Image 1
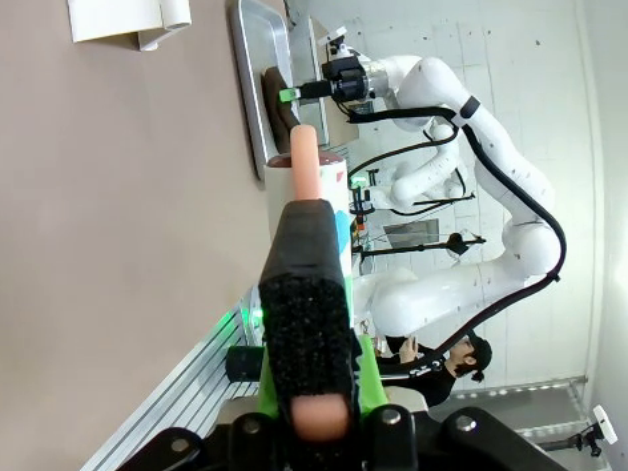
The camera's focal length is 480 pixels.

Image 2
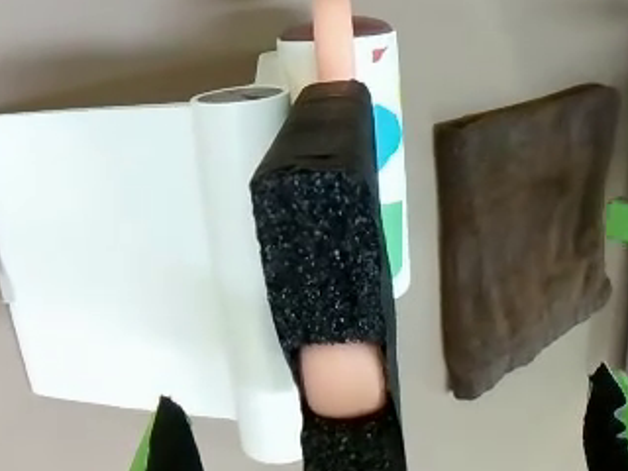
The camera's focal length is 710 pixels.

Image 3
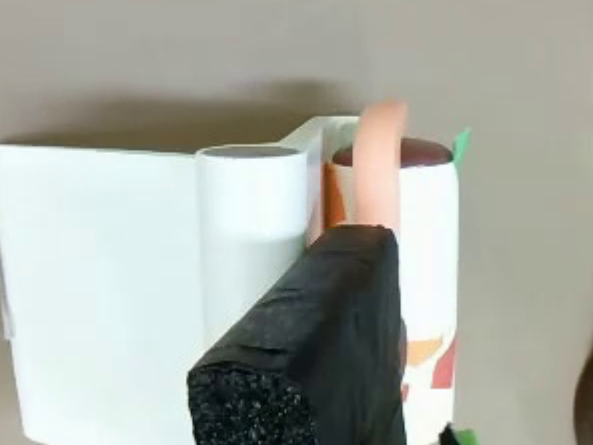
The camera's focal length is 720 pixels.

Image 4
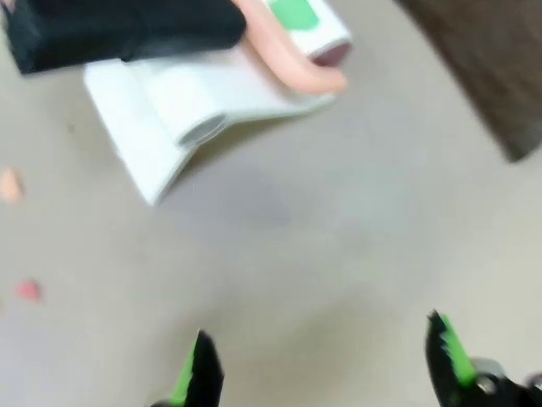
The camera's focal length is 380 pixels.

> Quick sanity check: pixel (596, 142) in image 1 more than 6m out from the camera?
no
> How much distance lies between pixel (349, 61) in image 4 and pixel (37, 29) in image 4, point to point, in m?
0.20m
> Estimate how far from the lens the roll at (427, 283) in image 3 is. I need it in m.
0.21m
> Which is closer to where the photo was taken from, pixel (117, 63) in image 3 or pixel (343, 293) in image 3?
pixel (343, 293) in image 3
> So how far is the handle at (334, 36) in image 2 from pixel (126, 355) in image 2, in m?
0.12m
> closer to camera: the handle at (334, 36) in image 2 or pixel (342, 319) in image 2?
pixel (342, 319) in image 2
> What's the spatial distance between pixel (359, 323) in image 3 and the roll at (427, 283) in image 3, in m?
0.09m
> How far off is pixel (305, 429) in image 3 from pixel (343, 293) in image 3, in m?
0.03m
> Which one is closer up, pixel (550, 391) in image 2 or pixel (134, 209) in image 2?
pixel (134, 209) in image 2
